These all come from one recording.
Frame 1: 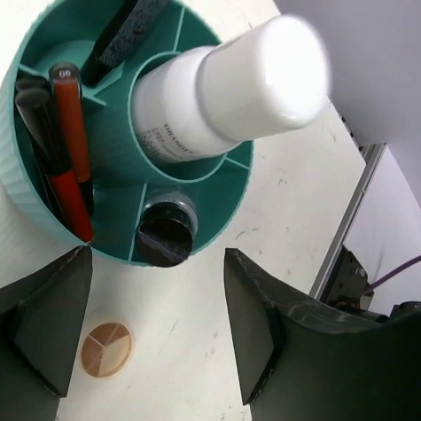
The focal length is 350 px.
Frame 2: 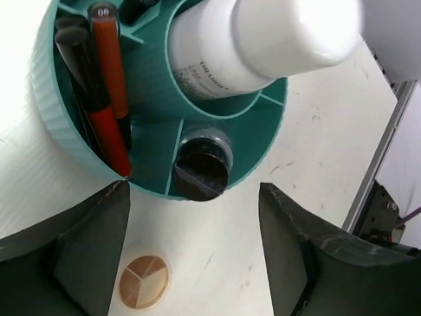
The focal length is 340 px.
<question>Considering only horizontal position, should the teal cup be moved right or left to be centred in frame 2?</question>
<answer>Right</answer>
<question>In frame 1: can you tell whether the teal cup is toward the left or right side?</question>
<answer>Left</answer>
